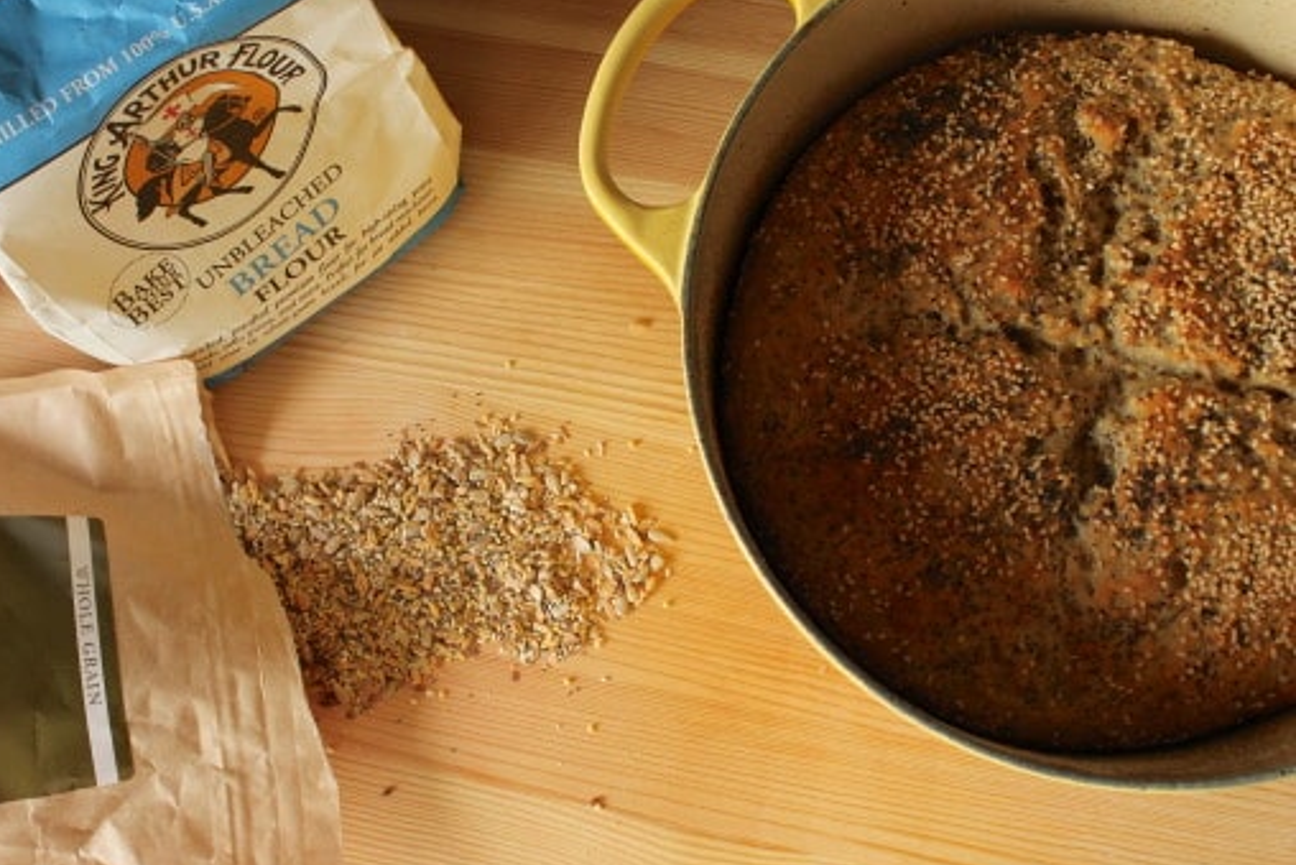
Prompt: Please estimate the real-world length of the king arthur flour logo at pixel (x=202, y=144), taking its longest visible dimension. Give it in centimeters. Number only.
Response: 8.8

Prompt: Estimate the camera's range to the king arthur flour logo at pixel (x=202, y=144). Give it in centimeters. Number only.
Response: 65.1

